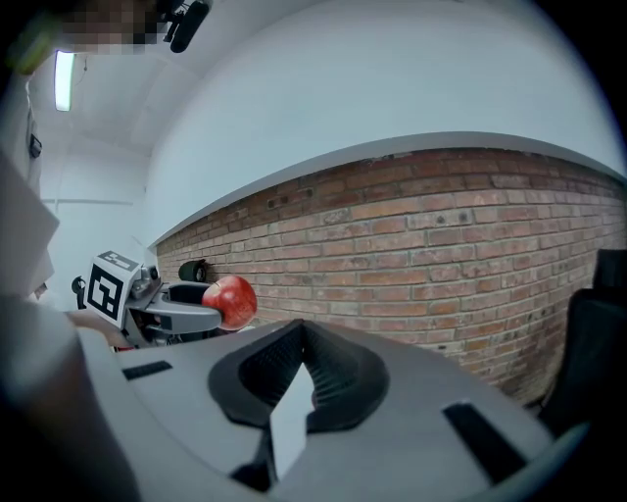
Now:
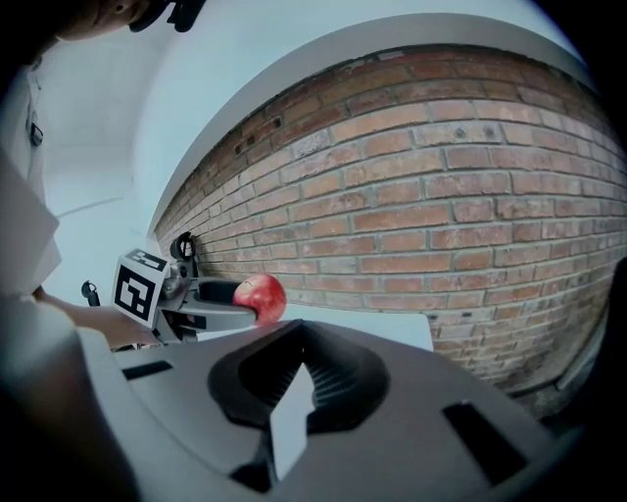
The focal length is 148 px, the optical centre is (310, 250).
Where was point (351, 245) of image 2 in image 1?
[356, 294]
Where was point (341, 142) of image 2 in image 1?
[357, 220]
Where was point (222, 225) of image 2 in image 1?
[243, 262]
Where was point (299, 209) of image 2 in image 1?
[318, 262]
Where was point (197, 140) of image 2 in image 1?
[240, 189]
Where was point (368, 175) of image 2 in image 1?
[373, 246]
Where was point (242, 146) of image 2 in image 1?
[276, 202]
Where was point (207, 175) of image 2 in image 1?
[235, 215]
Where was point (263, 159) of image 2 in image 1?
[293, 218]
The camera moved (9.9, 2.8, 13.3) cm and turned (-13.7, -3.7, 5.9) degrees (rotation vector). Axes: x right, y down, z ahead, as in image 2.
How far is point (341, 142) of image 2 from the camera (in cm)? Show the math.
Same point in image 1: (357, 220)
Lens distortion: too large to triangulate
Estimated depth ≈ 31.0 cm
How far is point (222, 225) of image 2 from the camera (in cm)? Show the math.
Same point in image 1: (243, 262)
Lens distortion: too large to triangulate
Estimated depth ≈ 61.8 cm
